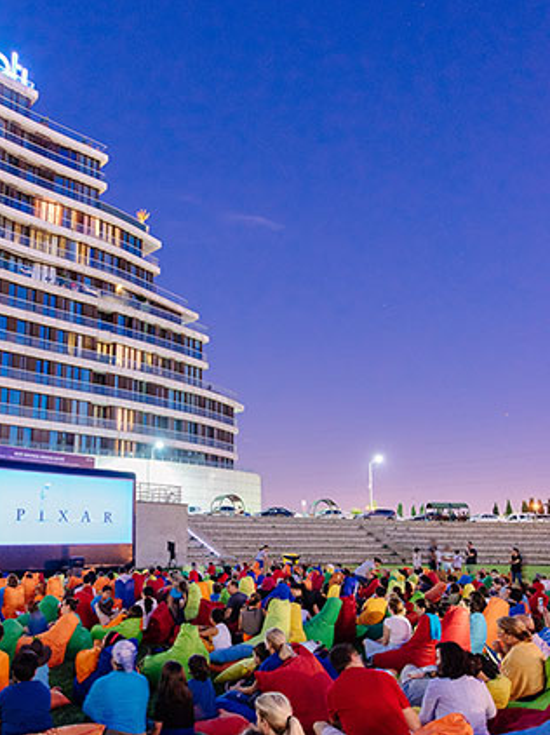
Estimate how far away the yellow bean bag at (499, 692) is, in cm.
655.1
